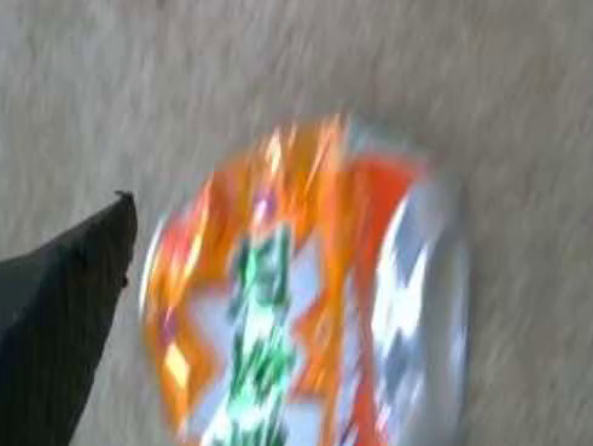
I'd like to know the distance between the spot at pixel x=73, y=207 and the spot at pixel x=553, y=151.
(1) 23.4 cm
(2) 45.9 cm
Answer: (1)
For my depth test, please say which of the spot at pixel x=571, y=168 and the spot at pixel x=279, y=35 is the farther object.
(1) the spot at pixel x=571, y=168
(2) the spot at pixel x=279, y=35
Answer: (2)
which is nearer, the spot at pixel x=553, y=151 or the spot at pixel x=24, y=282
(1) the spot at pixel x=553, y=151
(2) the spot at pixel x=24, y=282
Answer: (2)
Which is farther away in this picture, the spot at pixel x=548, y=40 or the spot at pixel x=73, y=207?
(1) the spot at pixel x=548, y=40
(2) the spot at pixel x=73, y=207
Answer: (2)
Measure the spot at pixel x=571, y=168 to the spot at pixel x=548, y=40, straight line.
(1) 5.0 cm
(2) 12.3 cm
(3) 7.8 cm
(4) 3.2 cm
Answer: (4)
